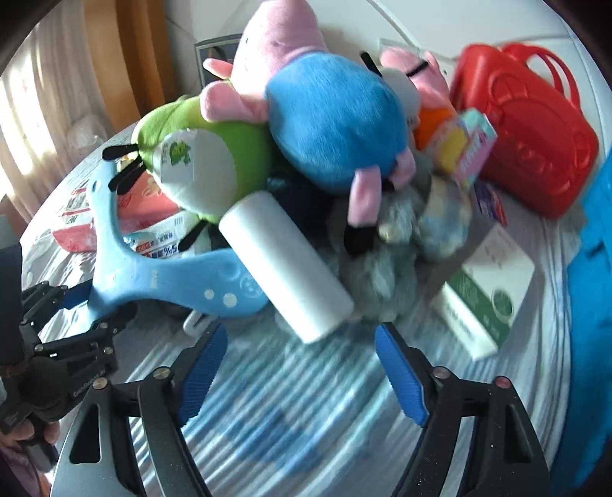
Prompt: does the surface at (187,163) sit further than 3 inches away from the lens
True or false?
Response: True.

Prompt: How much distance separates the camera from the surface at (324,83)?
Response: That's 11.2 centimeters.

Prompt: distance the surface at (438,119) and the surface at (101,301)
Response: My estimate is 40.0 centimeters.

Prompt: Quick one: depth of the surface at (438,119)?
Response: Its depth is about 21.4 centimeters.

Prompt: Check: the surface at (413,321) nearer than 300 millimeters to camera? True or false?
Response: True.

